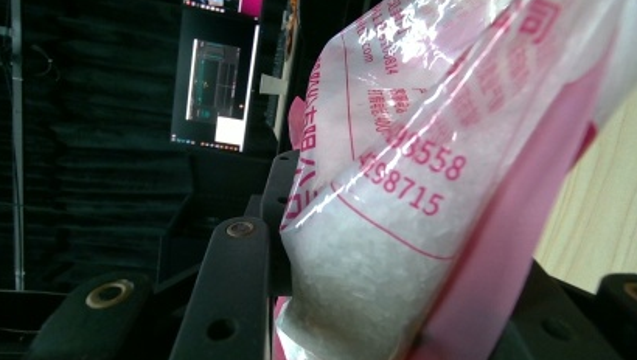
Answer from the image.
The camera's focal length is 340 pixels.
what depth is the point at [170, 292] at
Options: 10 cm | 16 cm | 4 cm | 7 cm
7 cm
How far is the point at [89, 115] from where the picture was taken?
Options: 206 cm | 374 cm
206 cm
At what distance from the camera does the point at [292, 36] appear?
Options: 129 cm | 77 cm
129 cm
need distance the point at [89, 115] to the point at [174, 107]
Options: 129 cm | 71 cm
71 cm
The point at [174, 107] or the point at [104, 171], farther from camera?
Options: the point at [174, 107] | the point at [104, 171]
the point at [104, 171]
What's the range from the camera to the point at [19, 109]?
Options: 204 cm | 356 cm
204 cm
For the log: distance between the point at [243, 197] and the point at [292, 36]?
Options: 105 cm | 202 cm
105 cm
